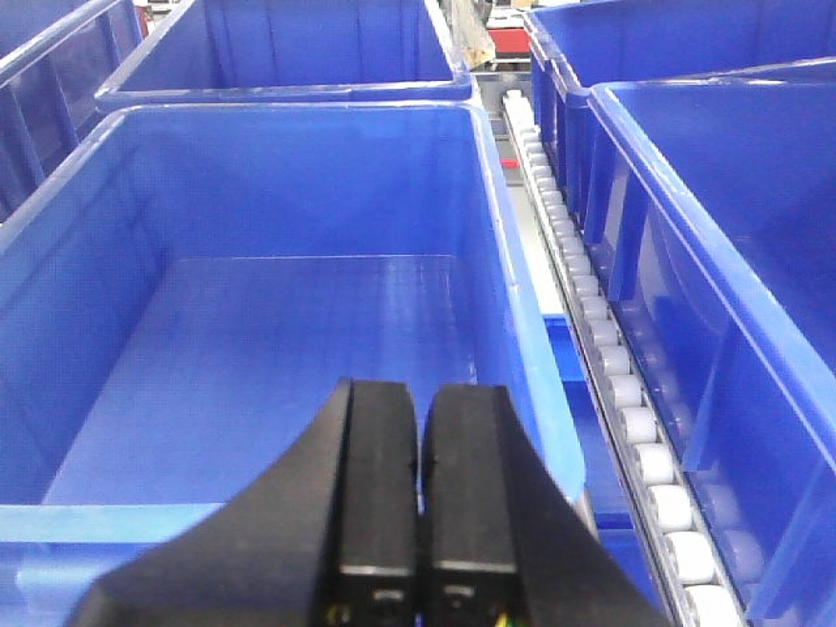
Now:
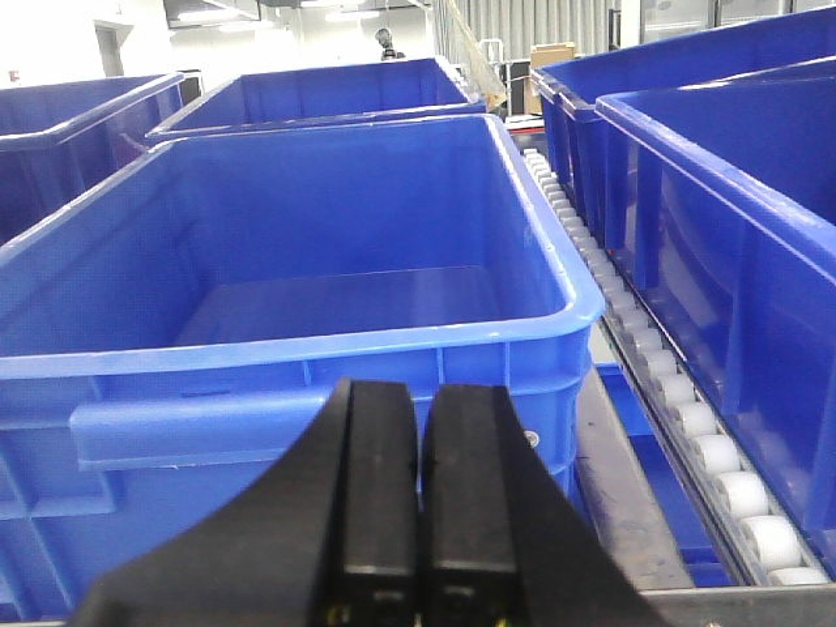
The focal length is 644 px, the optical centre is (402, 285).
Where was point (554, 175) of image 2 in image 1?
[537, 130]
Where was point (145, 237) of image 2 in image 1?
[97, 232]
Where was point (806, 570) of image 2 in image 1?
out of view
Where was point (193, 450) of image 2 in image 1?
hidden
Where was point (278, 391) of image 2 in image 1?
hidden
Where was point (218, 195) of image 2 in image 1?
[178, 170]
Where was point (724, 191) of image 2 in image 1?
[715, 274]
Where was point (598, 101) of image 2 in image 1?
[592, 91]
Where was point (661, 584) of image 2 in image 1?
out of view
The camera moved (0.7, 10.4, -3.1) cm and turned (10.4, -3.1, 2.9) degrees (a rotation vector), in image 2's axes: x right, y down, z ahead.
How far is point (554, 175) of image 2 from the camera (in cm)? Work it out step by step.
In image 1: (537, 130)
Lens distortion: small
Corrected for the turn = (537, 130) rotated by (-10.4, 3.1, -2.9) degrees = (565, 241)
Disparity in y = 241 - 175 = 66 px
Pixels from centre = 241 - 285 = -44 px
Depth = (focal length · move down - pixels from centre · move ahead) / disparity = (644 · 10.4 - (-44) · (-3.1)) / 66 = (6697.6 - 136.4) / 66 = 6561.2 / 66 = 99.4 cm
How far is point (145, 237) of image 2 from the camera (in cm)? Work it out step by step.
In image 1: (97, 232)
Lens distortion: small
Corrected for the turn = (97, 232) rotated by (-10.4, 3.1, -2.9) degrees = (138, 363)
Disparity in y = 363 - 237 = 126 px
Pixels from centre = 363 - 285 = 78 px
Depth = (focal length · move down - pixels from centre · move ahead) / disparity = (644 · 10.4 - 78 · (-3.1)) / 126 = (6697.6 - (-241.8)) / 126 = 6939.4 / 126 = 55.1 cm
